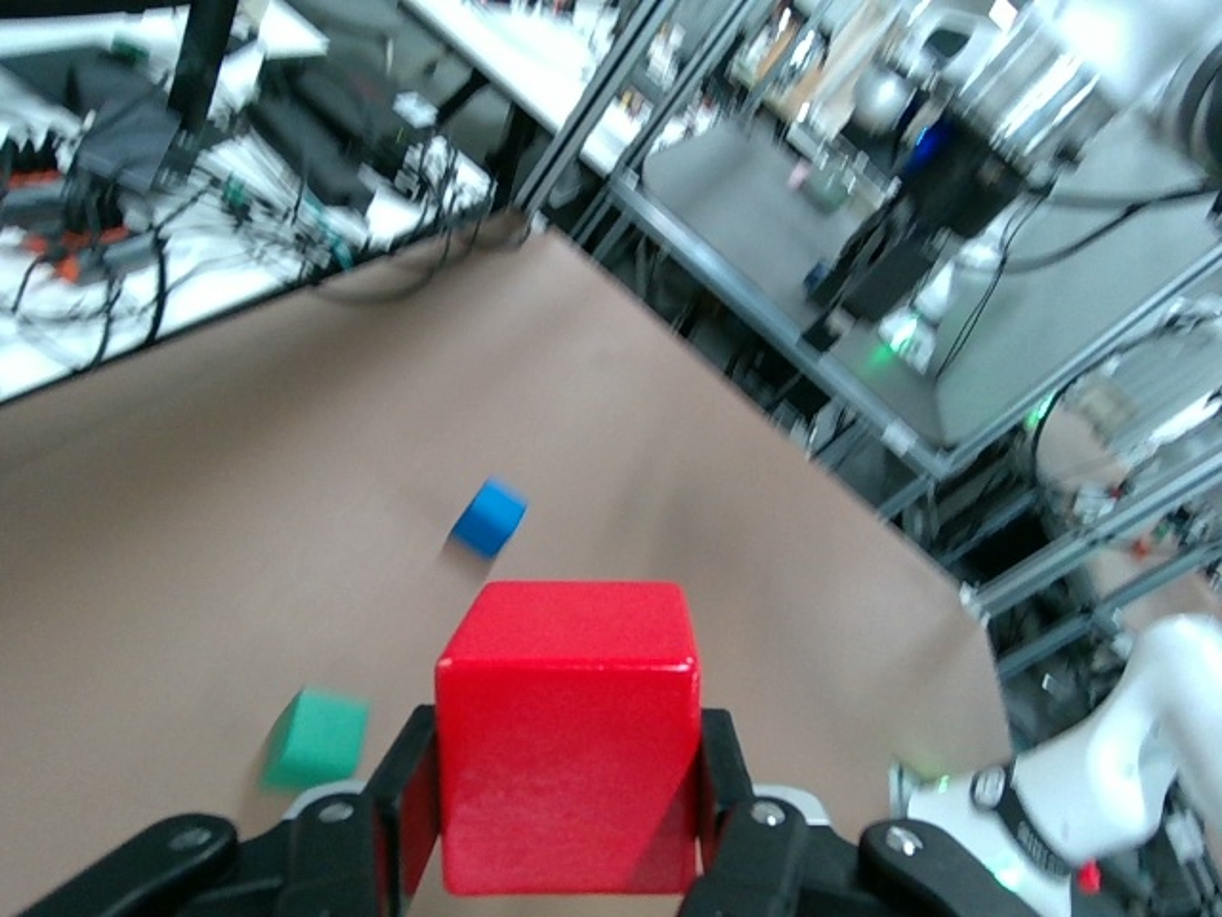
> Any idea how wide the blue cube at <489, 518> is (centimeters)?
5.1 cm
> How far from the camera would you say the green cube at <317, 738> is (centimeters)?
49.6 cm
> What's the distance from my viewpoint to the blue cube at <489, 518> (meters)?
0.728 m
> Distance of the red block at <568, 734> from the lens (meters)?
0.141 m
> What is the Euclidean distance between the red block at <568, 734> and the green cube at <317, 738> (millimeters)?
424 mm
